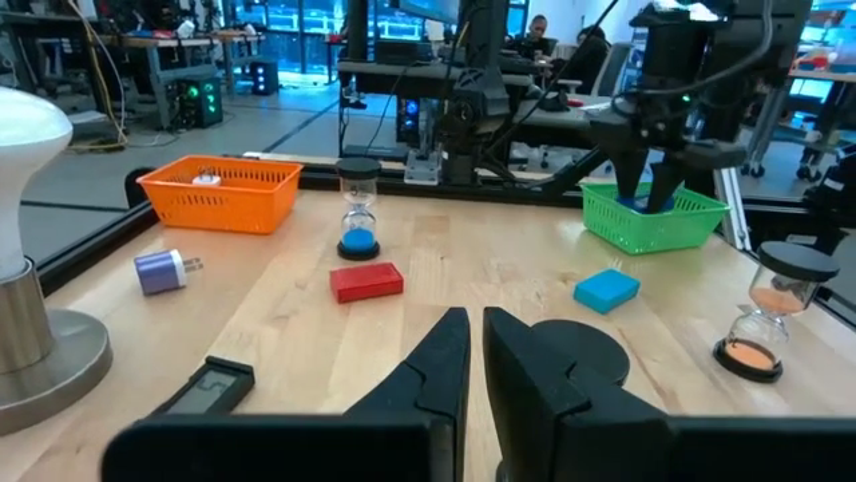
1. If the gripper swept sideways toward the blue plug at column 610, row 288, which of its sides, left or right, would the gripper reach last, as seen from the camera?
right
2. To slide the black round cap at column 357, row 168 toward the blue plug, which way do I push it, left or right, from the camera's view?
right
3. Which has less clearance from the photo's top edge, the black round cap at column 357, row 168 or the blue plug?
the black round cap
